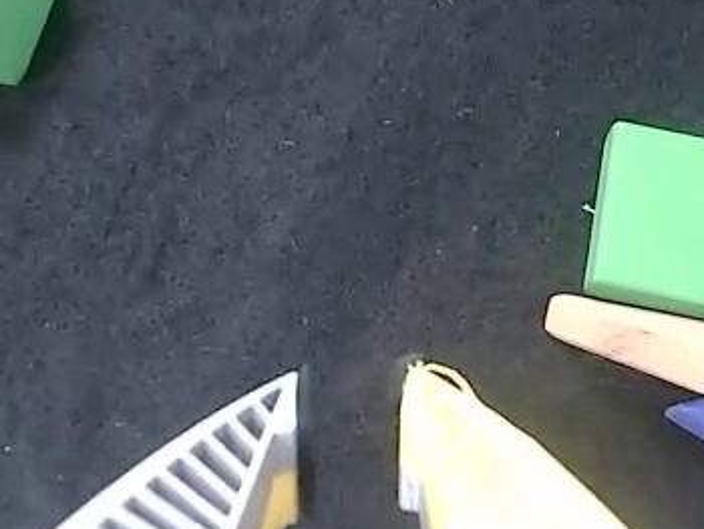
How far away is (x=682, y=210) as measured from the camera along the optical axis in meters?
0.17

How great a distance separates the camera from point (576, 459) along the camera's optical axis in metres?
0.17

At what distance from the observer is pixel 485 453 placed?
11.3 cm

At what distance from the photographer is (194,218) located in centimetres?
17.8

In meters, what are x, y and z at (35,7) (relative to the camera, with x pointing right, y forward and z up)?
(-0.064, 0.185, 0.052)

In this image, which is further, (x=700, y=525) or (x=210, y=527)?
(x=700, y=525)

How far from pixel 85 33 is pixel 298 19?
0.146 feet

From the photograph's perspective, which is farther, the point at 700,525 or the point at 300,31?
the point at 300,31

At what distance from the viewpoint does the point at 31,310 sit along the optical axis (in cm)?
17.3

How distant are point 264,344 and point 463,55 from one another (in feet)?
0.24

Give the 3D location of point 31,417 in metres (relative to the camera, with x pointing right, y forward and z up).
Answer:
(-0.058, 0.167, -0.028)

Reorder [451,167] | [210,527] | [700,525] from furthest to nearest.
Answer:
[451,167] → [700,525] → [210,527]

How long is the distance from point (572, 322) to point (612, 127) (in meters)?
0.04

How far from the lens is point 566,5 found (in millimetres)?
192

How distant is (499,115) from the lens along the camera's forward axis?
185mm

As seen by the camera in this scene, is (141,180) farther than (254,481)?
Yes

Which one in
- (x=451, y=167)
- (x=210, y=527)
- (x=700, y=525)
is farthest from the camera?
(x=451, y=167)

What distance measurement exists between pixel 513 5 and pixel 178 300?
9.3 centimetres

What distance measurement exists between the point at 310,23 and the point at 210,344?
0.07 meters

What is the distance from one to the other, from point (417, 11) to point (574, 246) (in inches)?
2.34

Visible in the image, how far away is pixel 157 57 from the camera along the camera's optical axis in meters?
0.19

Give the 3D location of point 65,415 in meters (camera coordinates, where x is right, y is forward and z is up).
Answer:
(-0.052, 0.167, -0.027)

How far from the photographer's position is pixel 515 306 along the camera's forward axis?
0.568ft
